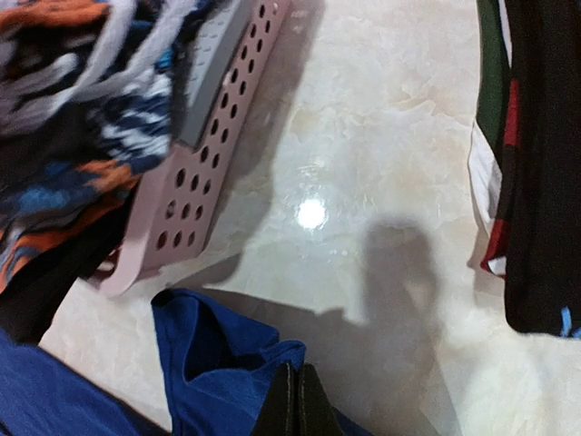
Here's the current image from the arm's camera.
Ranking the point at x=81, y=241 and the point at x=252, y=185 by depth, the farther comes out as the point at x=252, y=185.
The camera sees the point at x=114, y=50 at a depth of 7 cm.
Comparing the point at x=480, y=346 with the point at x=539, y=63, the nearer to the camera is the point at x=539, y=63.
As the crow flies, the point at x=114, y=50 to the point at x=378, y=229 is 15 cm.
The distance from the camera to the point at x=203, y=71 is 10 cm.
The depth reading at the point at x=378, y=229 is 17 cm.
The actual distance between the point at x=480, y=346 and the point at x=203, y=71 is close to 20 cm.
